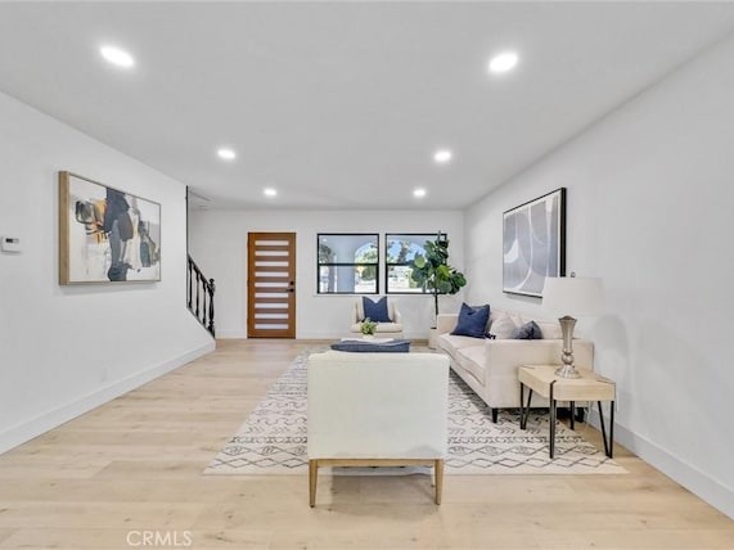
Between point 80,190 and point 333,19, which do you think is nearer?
point 333,19

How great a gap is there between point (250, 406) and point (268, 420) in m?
0.44

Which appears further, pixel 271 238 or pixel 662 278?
pixel 271 238

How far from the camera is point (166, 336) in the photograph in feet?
15.6

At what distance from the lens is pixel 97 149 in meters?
3.61

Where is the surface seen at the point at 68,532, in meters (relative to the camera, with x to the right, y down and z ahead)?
(-1.47, 1.27, 1.85)

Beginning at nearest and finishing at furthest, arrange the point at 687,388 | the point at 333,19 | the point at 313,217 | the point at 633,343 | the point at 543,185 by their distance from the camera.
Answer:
1. the point at 333,19
2. the point at 687,388
3. the point at 633,343
4. the point at 543,185
5. the point at 313,217

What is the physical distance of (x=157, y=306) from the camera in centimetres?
458

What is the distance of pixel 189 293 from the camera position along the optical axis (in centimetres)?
582

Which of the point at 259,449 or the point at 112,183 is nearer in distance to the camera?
the point at 259,449

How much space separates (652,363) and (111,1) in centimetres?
366

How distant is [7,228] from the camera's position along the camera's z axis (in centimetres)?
271

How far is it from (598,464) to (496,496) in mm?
867

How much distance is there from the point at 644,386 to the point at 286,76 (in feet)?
10.3

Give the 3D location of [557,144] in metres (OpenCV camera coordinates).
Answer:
(1.85, -1.26, 3.62)

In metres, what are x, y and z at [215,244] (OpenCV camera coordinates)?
(-2.97, -0.59, 7.34)

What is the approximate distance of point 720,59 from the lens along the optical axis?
202 centimetres

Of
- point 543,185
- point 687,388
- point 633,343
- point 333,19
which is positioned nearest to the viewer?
point 333,19

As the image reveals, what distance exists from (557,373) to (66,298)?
4053mm

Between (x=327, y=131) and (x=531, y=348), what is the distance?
2561 mm

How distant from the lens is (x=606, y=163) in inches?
117

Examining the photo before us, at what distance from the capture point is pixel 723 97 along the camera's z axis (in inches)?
79.1

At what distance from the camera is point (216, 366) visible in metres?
5.11
